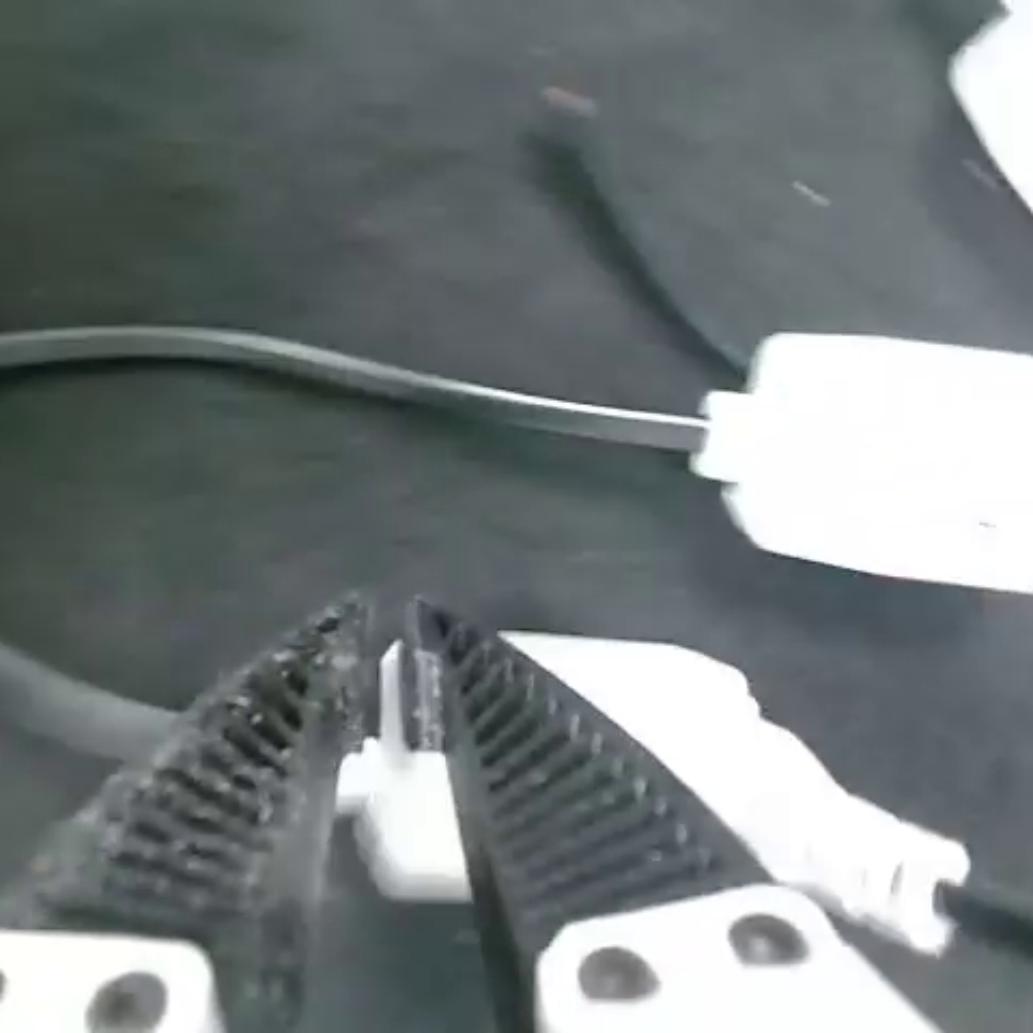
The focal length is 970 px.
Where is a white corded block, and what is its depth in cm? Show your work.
Position in the image: (917, 461)
Edge pixels: (914, 577), (944, 344)
Size in the image = sqrt((944 - 914)^2 + (577 - 344)^2) = 235 px
Real size ≈ 3.1 cm
Depth = focal length * real size / size in the image = 970 * 3.1 / 235 = 12.8 cm
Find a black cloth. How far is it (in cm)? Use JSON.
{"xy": [304, 171], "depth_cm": 13.5}
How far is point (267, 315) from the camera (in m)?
0.137
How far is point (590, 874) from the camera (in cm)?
8.5
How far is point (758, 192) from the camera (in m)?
0.144
